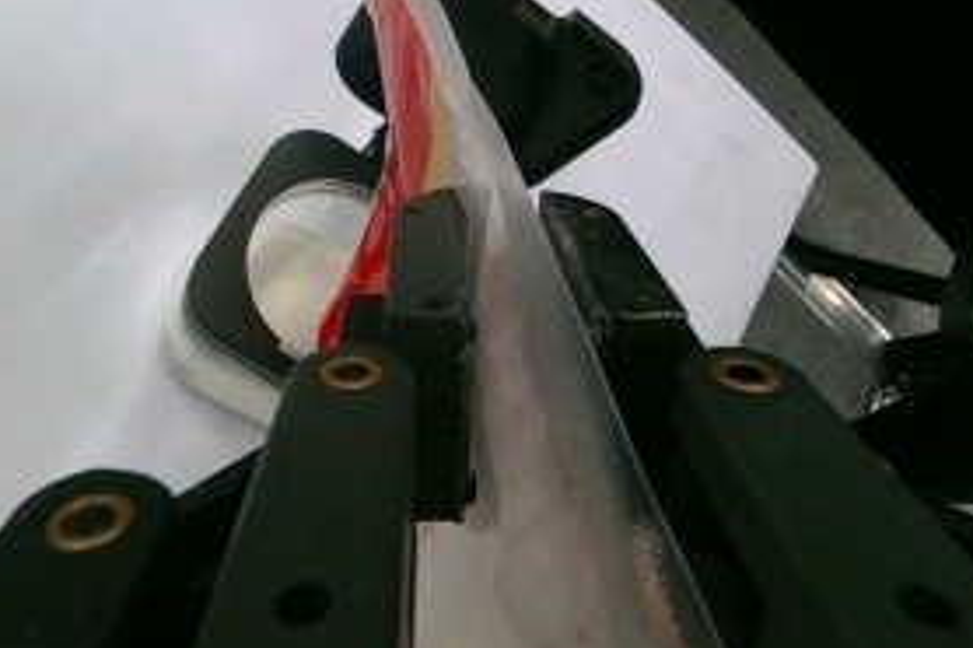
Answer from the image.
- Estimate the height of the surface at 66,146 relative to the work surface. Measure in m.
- 0.000 m
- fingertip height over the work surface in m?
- 0.192 m
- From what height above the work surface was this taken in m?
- 0.286 m
